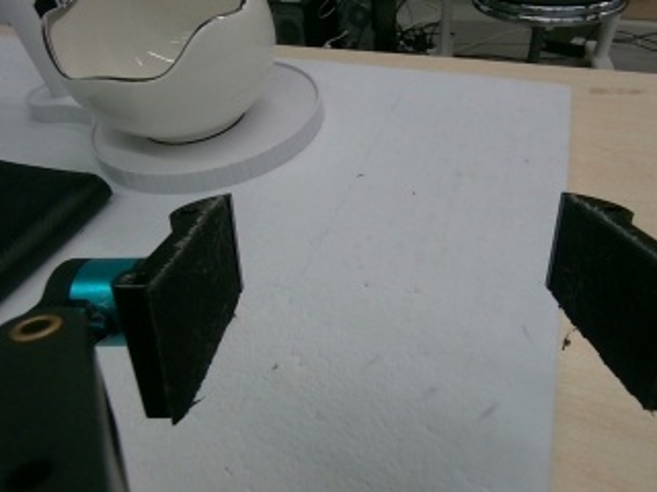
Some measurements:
Q: What depth does the camera see the point at (440, 288) at? Round it.
A: 21cm
Q: Find how much deeper the point at (319, 169) is than the point at (633, 267) in this image. Round it.
A: 21cm
Q: Okay, the point at (479, 177) versus the point at (465, 458): which one's closer to the camera?
A: the point at (465, 458)
Q: I need the actual distance from the point at (479, 177) to the point at (319, 169), not the on-screen one. Round it.
A: 10cm
Q: Depth to the point at (91, 97), please. Round it.
A: 26cm
Q: Report the point-to-point distance between the point at (465, 458) and the point at (633, 267). Round it.
A: 11cm
